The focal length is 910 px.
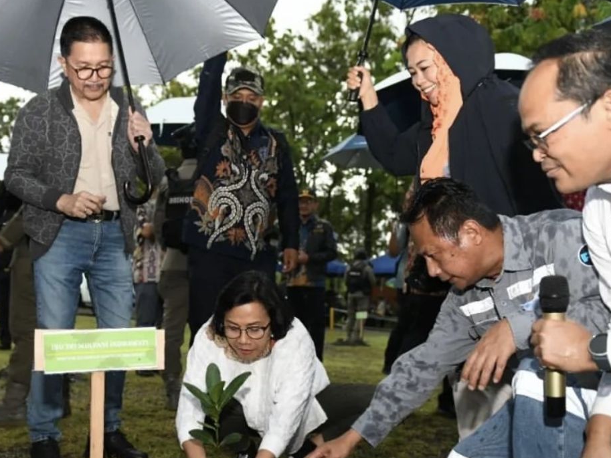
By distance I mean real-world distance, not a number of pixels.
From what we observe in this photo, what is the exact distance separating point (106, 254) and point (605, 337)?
2.61 metres

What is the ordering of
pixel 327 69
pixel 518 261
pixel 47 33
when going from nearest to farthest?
pixel 518 261 → pixel 47 33 → pixel 327 69

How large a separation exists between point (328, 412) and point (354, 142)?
14.2ft

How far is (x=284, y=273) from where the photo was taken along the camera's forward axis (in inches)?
235

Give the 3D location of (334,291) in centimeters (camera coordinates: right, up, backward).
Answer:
(66, -142, -2072)

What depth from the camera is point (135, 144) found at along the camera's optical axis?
4181 millimetres

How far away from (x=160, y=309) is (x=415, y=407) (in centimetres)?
645

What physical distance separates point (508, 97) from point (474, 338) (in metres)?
0.98

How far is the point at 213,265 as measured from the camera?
469 centimetres

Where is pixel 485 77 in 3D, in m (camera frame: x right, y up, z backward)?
(0.73, 0.61, -3.66)

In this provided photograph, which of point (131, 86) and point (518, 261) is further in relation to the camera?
point (131, 86)

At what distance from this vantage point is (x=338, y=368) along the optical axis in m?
9.35

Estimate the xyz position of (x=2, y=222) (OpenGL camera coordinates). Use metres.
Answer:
(-2.17, 0.04, -6.56)

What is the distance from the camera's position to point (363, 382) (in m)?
8.12

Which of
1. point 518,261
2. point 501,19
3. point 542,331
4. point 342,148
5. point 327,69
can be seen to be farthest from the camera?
point 327,69

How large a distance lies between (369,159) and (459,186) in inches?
286

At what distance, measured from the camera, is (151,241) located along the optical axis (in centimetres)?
783

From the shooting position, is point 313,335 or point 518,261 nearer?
point 518,261

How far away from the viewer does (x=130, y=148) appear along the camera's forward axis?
4264 millimetres

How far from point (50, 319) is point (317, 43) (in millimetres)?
23043

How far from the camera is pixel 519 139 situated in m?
3.50

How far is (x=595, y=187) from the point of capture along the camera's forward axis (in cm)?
248

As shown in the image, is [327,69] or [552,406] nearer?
[552,406]
